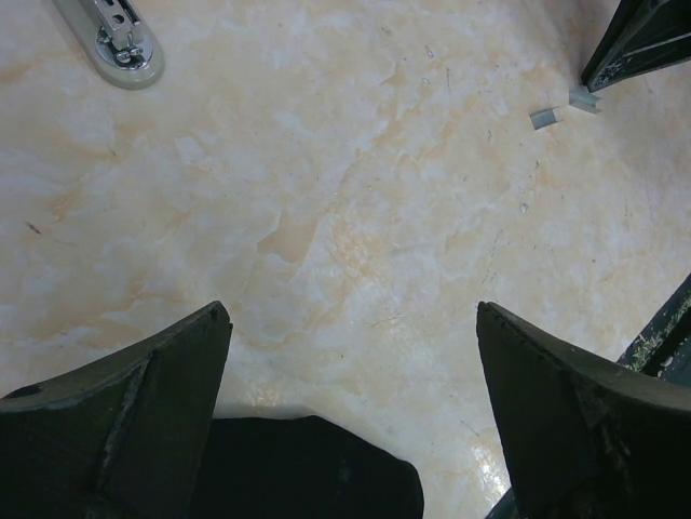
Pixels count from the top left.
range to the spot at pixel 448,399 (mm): 300
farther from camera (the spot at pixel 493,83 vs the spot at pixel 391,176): spot at pixel 493,83
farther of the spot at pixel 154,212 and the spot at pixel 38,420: spot at pixel 154,212
